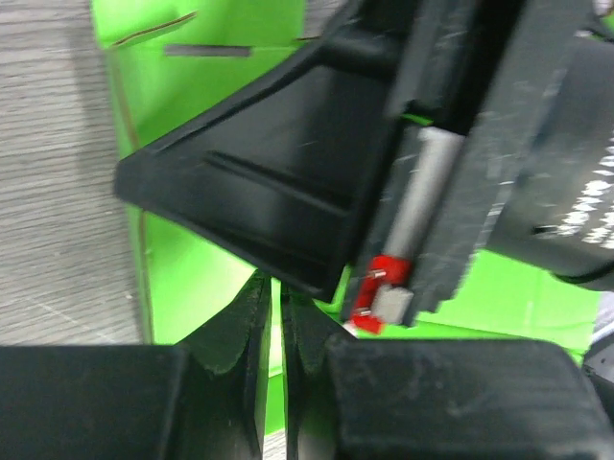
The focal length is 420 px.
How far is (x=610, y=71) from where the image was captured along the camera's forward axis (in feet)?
0.29

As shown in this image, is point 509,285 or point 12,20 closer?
point 12,20

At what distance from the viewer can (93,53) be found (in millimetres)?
135

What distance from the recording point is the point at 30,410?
2.9 cm

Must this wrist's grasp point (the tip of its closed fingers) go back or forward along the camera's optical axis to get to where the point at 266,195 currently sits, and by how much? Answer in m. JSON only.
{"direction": "back", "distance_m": 0.033}

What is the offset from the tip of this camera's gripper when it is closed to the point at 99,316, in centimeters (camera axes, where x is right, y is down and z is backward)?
(-7.0, 1.6, -1.0)

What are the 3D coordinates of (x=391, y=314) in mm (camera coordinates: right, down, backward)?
(19, 19, -93)

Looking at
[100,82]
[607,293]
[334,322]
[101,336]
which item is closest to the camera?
[334,322]

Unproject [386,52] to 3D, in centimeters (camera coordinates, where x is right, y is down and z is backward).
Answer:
(1.8, -4.0, -9.5)

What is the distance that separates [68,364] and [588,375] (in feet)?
1.58

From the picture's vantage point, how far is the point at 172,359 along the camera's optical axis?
3.4 centimetres

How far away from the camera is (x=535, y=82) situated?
0.251 ft

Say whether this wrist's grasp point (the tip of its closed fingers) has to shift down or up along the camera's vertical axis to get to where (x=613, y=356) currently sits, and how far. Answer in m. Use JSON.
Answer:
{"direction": "down", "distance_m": 0.111}

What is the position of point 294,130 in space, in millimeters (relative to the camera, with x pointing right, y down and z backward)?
(-4, -27, -111)

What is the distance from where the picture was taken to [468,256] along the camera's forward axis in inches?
3.44

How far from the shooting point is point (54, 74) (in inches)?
5.14

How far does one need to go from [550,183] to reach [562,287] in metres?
0.13

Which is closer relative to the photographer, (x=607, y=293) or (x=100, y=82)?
(x=100, y=82)

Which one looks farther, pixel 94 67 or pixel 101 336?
pixel 101 336

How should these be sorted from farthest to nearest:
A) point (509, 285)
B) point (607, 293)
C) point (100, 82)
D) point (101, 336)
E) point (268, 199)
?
point (607, 293)
point (509, 285)
point (101, 336)
point (100, 82)
point (268, 199)

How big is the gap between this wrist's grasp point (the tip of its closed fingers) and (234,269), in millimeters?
39

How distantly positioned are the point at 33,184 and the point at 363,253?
4.56 inches

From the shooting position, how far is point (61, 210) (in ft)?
0.47

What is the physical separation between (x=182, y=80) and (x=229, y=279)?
8.5 cm

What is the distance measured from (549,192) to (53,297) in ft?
0.53

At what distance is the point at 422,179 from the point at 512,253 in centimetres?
3.6

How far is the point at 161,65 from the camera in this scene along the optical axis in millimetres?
148
